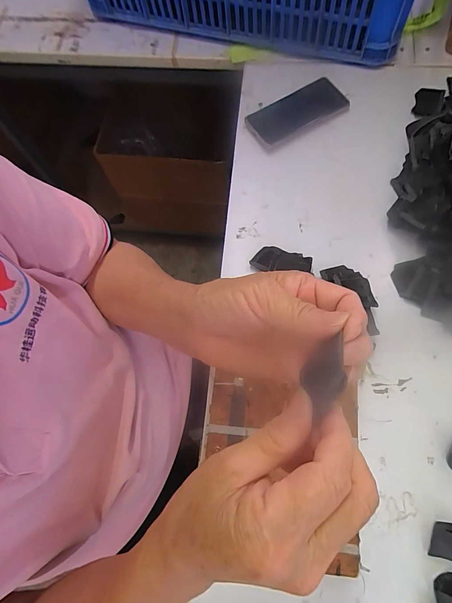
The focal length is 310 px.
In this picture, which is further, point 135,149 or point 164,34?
point 135,149

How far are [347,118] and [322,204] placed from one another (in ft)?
0.597

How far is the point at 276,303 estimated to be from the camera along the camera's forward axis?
0.169 metres

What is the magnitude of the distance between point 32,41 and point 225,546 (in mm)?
916

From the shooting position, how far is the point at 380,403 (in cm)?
35.9

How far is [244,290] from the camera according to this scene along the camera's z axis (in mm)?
176

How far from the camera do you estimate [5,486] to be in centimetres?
20.3

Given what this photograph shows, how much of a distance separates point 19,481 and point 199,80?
0.736 meters

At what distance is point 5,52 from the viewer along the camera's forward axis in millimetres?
682

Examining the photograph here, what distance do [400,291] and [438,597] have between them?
346 mm

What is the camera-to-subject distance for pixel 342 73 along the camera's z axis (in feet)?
1.868

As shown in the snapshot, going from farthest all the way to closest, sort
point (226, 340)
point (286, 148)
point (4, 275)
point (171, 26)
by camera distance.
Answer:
point (171, 26) > point (286, 148) > point (4, 275) > point (226, 340)

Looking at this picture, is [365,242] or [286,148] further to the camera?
[286,148]

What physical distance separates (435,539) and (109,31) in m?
0.989

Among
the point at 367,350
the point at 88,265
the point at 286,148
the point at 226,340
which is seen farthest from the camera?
the point at 286,148

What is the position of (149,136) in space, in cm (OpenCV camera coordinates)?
(-22.0, -48.5, 99.4)

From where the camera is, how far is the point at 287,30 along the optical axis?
1.946 ft

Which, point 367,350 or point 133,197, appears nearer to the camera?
point 367,350

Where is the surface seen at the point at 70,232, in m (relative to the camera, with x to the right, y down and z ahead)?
(-0.134, -0.058, 0.289)

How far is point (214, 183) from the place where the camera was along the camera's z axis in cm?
95.9

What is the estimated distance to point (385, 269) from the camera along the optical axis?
42.5 cm

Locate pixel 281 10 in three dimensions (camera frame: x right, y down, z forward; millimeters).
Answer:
(99, -488, 565)

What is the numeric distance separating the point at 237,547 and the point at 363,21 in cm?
71.7
